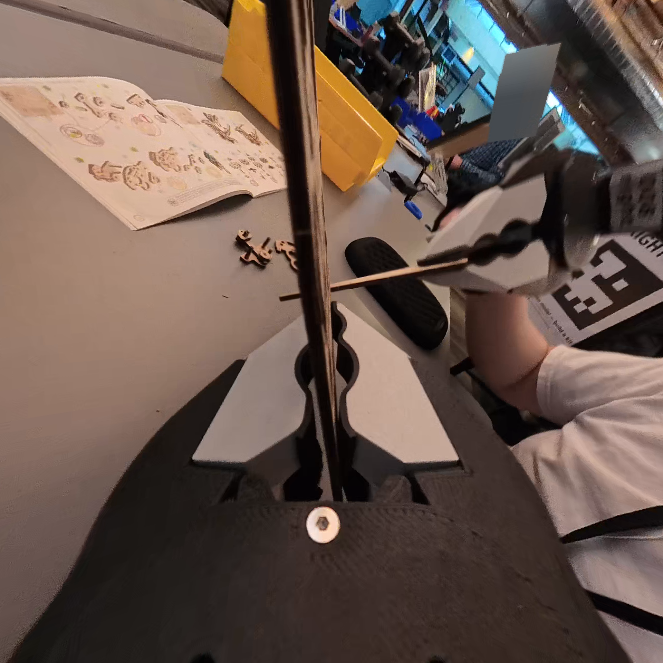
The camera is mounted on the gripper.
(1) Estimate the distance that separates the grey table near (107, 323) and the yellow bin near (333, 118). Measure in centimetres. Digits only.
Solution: 44.3
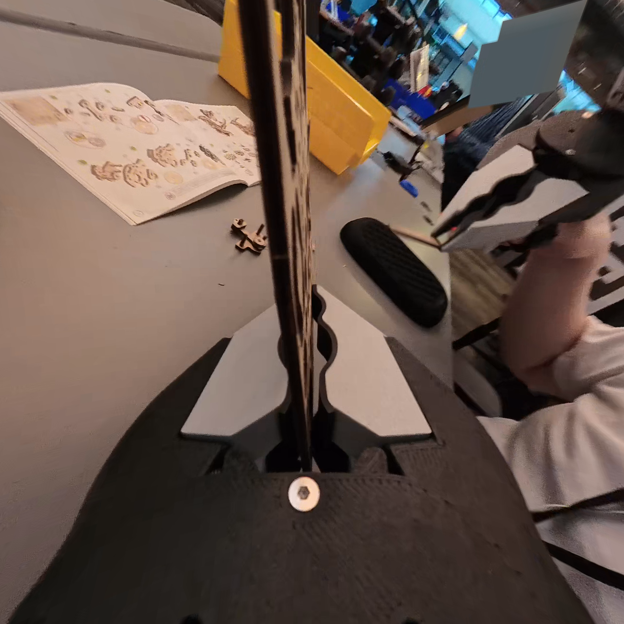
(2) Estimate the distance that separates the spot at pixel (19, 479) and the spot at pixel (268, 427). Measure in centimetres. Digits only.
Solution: 12.0
